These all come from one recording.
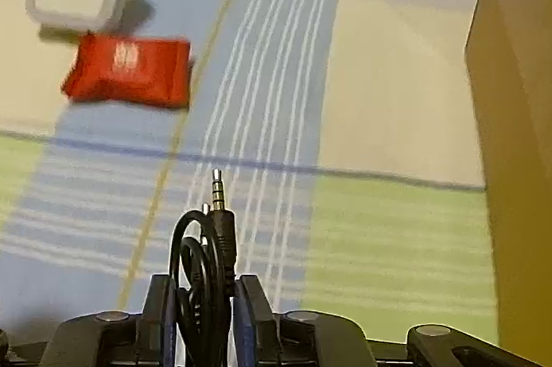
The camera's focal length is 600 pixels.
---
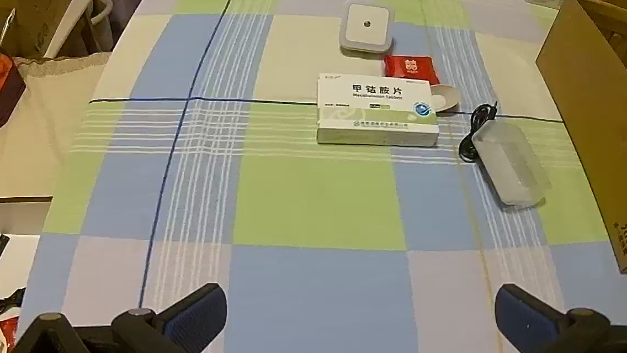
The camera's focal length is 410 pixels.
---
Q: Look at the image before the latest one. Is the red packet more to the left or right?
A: left
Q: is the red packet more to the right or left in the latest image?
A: right
